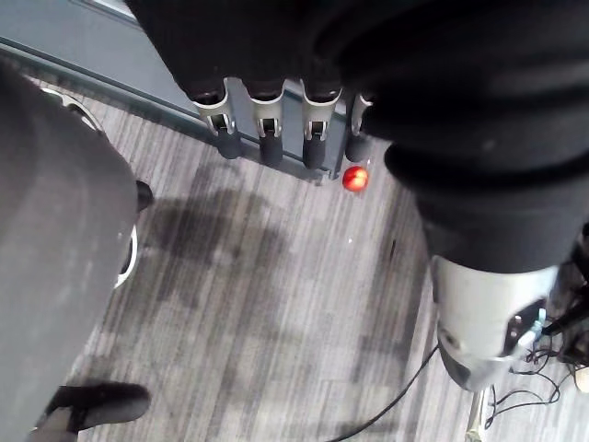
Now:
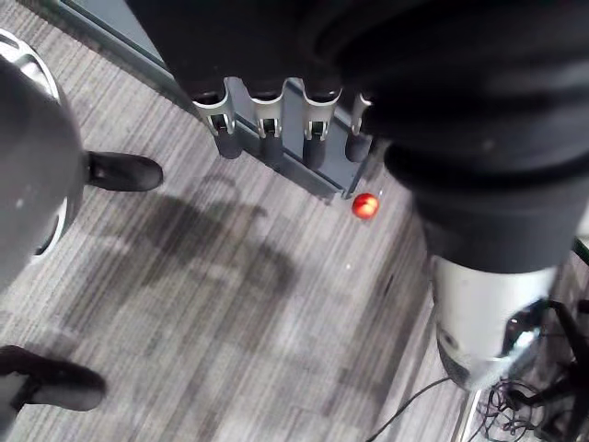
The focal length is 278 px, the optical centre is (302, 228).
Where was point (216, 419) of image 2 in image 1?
[254, 406]
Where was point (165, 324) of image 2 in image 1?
[187, 332]
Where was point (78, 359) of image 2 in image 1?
[115, 378]
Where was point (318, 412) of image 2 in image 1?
[348, 380]
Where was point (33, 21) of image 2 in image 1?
out of view
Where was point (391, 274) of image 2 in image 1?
[393, 239]
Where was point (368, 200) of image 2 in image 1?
[357, 173]
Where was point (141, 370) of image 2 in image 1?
[176, 377]
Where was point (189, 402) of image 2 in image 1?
[226, 396]
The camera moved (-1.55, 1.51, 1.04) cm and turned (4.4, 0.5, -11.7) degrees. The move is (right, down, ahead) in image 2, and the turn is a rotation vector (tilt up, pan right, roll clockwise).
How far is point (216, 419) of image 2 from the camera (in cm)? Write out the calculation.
In image 1: (254, 406)
Lens distortion: small
With the camera's turn undone = (254, 406) rotated by (-4.4, -0.5, 11.7) degrees = (210, 423)
Parallax in x = 210 - 216 = -6 px, too small to triangulate
Estimated depth ≈ 60.7 cm
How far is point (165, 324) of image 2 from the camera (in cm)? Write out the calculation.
In image 1: (187, 332)
Lens distortion: small
With the camera's turn undone = (187, 332) rotated by (-4.4, -0.5, 11.7) degrees = (159, 330)
Parallax in x = 159 - 165 = -6 px, too small to triangulate
Estimated depth ≈ 56.7 cm
